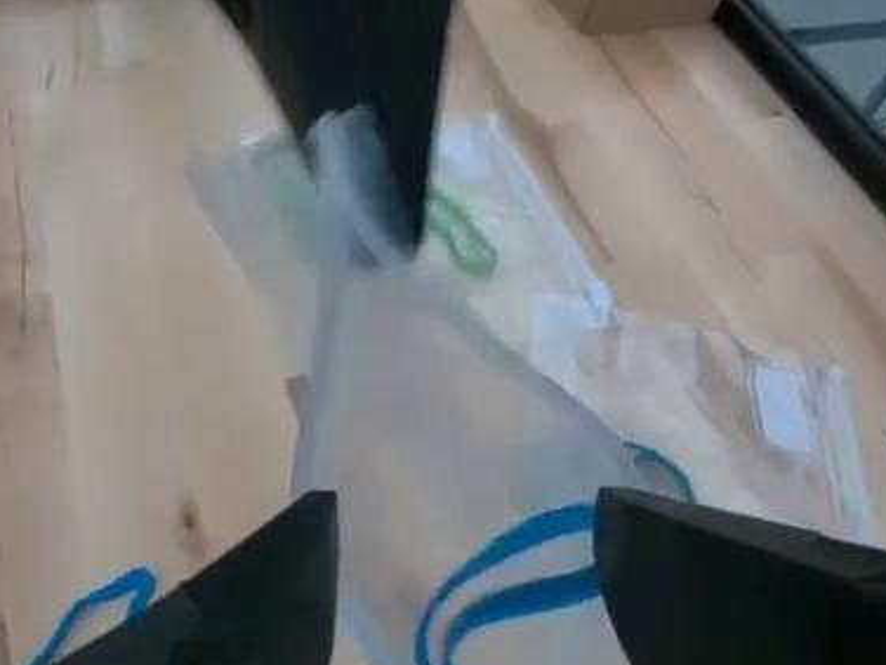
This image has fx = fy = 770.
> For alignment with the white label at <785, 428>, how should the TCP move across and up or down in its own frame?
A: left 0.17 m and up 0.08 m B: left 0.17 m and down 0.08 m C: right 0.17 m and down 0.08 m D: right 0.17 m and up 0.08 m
C: right 0.17 m and down 0.08 m
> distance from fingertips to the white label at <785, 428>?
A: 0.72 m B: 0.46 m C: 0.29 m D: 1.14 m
C: 0.29 m
